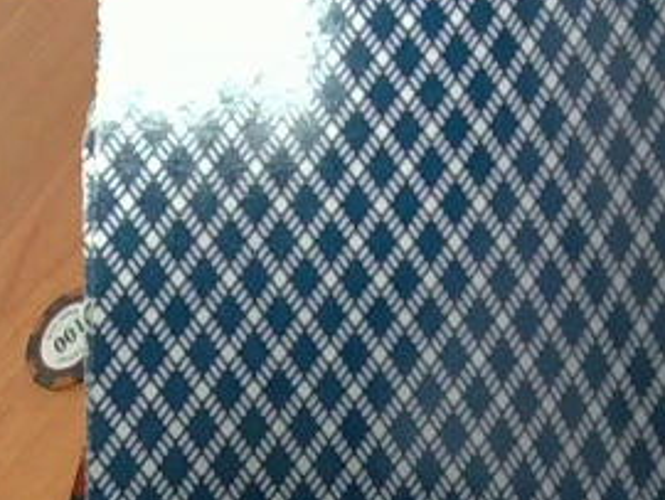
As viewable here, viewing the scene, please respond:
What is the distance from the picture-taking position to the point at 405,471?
0.075 metres

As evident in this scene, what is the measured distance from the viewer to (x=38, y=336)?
1.181 ft

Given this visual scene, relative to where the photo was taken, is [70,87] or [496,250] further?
[70,87]

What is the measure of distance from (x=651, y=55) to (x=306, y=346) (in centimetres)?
3.4

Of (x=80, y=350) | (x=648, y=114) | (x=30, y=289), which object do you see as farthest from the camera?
(x=30, y=289)

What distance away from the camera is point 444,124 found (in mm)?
73

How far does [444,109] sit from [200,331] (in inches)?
1.02

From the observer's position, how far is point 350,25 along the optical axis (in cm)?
7.3

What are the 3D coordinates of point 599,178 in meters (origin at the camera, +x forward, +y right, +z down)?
(0.071, 0.020, -0.005)

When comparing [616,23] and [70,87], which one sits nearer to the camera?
[616,23]

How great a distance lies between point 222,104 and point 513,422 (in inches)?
1.29

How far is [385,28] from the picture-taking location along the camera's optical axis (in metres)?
0.073

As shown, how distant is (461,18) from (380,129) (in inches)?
0.41

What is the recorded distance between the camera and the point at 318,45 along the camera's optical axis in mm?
73

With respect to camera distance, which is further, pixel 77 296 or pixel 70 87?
pixel 70 87

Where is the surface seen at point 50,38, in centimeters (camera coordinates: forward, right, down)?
(46.6, -13.6, -10.2)

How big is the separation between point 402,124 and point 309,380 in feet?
0.070

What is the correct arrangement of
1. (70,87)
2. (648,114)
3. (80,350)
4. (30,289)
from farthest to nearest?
(70,87) > (30,289) > (80,350) > (648,114)

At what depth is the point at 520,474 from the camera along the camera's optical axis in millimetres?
73

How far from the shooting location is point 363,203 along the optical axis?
74mm

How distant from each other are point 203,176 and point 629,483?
0.039 metres

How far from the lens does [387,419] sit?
75 millimetres

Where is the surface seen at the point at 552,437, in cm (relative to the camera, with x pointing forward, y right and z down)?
(7.2, 1.6, 1.4)
